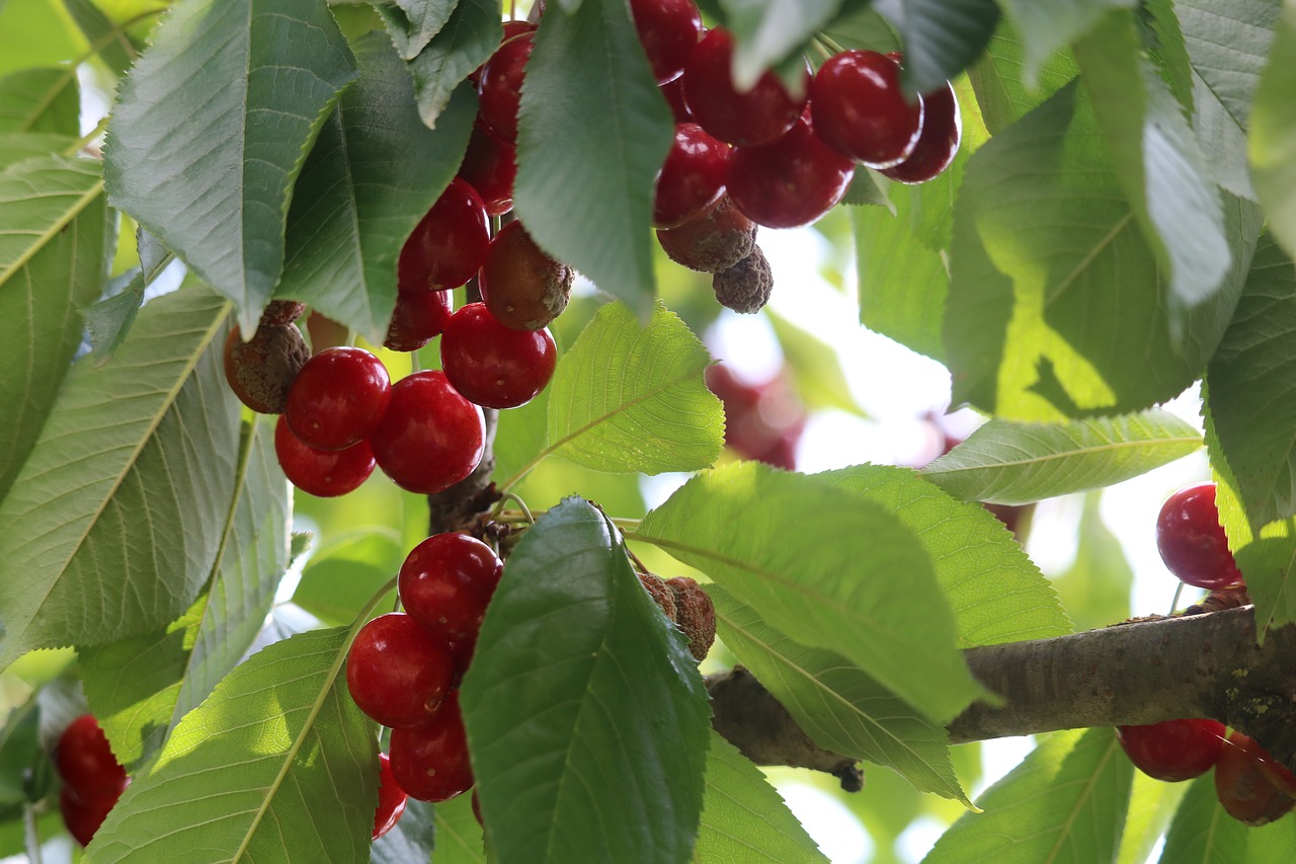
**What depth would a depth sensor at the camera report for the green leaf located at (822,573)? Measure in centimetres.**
About 27.9 cm.

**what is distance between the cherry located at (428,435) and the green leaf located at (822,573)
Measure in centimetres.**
About 9.2 cm.

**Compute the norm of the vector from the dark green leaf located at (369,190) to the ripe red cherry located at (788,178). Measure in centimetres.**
About 6.9 cm.

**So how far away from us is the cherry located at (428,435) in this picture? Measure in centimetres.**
About 33.6 cm.

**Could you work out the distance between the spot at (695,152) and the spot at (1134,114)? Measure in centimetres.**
About 7.7 cm.

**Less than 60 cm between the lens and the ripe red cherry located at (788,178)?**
Yep.

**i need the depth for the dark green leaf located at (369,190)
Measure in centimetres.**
About 27.8 cm.

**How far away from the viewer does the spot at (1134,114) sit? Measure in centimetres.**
About 24.3 cm.

